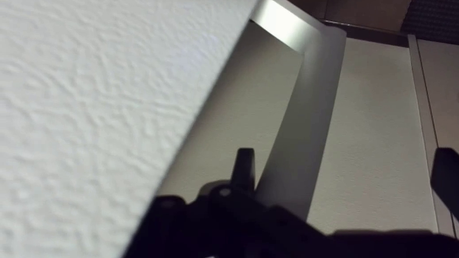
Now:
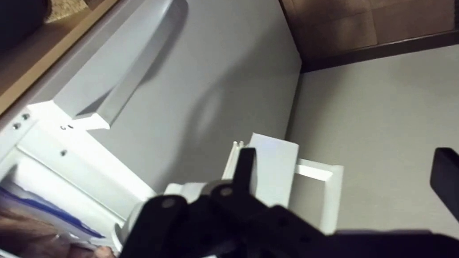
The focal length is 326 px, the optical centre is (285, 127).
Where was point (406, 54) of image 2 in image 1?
[349, 39]
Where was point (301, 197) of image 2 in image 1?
[198, 151]
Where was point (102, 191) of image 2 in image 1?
out of view
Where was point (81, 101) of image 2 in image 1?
out of view
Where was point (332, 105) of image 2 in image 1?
[261, 62]
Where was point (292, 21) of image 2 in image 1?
out of view
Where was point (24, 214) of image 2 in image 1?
out of view
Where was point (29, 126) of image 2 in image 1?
out of view
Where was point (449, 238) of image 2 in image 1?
on the gripper
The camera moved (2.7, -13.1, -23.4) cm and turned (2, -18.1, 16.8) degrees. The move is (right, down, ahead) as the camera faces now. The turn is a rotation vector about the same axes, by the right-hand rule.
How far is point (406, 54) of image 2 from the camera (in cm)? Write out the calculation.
In image 1: (349, 39)
Lens distortion: small
With the camera's turn undone = (349, 39) rotated by (-2, 18.1, -16.8) degrees = (433, 10)
Shift in y = 10 − 54 = -44 px
Pixels from centre = 10 − 127 = -117 px
Depth = (focal length × move down − pixels from centre × move ahead) / shift = (326 × (-13.1) − (-117) × (-23.4)) / (-44) = (-4270.6 − 2737.8) / (-44) = -7008.4 / (-44) = 159.3 cm
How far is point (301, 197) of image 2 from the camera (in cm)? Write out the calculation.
In image 1: (198, 151)
Lens distortion: small
With the camera's turn undone = (198, 151) rotated by (-2, 18.1, -16.8) degrees = (313, 170)
Shift in y = 170 − 197 = -27 px
Pixels from centre = 170 − 127 = 43 px
Depth = (focal length × move down − pixels from centre × move ahead) / shift = (326 × (-13.1) − 43 × (-23.4)) / (-27) = (-4270.6 − (-1006.2)) / (-27) = -3264.4 / (-27) = 120.9 cm
